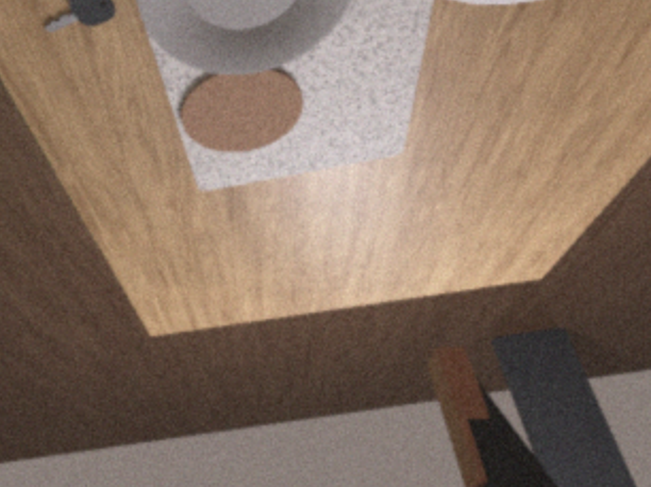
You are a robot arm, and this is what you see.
(1) Give me the depth of the key at x=86, y=9. No need to be exact.
Solution: Somewhere near 36 cm.
(2) Give me the depth of the point at x=260, y=300. No need to be exact.
Solution: Somewhere near 86 cm.
(3) Give me the depth of the coaster at x=241, y=109. No need to be exact.
Solution: Somewhere near 48 cm.
(4) Give me the depth of the point at x=139, y=84. No need to be exact.
Solution: Somewhere near 43 cm.
(5) Give me the depth of the point at x=535, y=139. No need to be exact.
Solution: Somewhere near 64 cm.
(6) Give me the depth of the point at x=113, y=241. No need to be exact.
Solution: Somewhere near 63 cm.
(7) Please tell me the depth of the point at x=328, y=92 as seen from the camera. No need to be exact.
Solution: Roughly 50 cm from the viewpoint.
